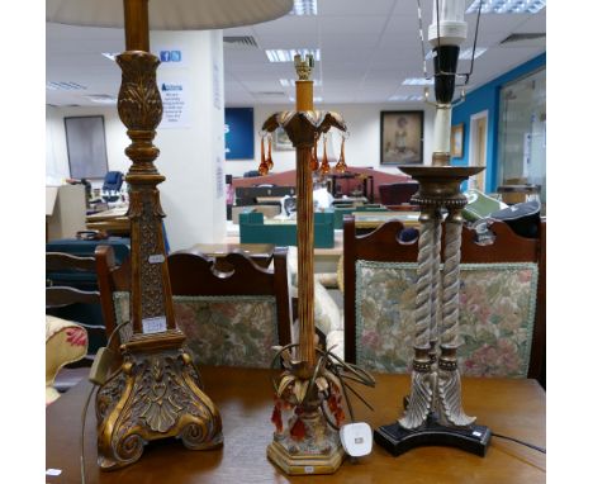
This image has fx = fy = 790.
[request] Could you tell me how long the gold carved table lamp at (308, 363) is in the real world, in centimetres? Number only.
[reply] 67.9
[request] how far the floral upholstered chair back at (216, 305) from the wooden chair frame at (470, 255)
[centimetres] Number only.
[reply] 55.0
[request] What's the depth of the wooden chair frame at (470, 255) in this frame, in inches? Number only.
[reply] 65.4
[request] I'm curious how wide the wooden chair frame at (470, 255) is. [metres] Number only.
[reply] 0.432
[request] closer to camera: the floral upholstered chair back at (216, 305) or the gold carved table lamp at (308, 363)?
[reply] gold carved table lamp
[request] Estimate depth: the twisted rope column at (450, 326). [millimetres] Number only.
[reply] 1337
